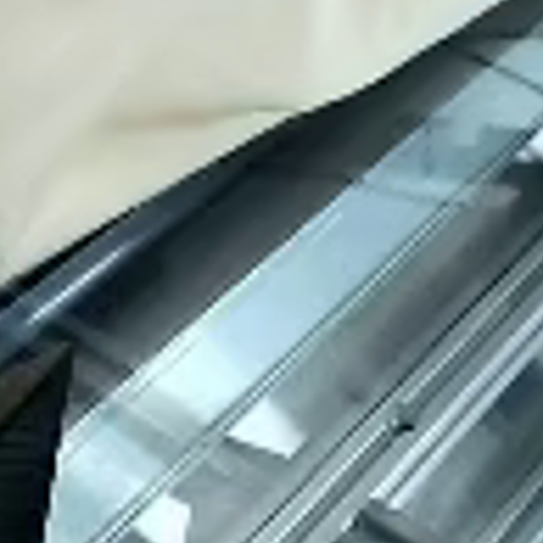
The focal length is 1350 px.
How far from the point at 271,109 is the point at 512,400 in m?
0.262

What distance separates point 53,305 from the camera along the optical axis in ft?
1.000

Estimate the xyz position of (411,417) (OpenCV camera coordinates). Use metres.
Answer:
(0.044, 0.045, 0.420)

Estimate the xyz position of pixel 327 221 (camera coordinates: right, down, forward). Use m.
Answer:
(0.015, -0.013, 0.353)

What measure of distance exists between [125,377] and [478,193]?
0.498 feet

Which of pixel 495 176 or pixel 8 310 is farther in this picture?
pixel 495 176

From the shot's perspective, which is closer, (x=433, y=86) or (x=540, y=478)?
(x=433, y=86)

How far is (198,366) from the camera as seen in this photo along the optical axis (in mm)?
331

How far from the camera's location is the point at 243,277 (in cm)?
33.4

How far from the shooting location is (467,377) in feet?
1.406

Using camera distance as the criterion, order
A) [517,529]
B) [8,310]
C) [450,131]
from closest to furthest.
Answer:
[8,310] → [450,131] → [517,529]

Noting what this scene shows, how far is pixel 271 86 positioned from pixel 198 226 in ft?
0.292

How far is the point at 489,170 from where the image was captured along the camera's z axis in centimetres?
41.4

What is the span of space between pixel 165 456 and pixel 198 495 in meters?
0.030

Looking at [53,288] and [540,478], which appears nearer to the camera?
[53,288]

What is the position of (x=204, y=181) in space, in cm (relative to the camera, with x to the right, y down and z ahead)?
(-1.7, -2.3, 34.0)

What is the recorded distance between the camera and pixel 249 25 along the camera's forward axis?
0.782 ft

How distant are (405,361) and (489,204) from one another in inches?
2.36

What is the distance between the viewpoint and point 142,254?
1.062 ft

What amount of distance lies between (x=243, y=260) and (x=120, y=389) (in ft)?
0.154

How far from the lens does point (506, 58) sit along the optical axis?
39.7 cm

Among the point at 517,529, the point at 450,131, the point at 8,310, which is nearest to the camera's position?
the point at 8,310

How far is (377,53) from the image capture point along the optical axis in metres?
0.267
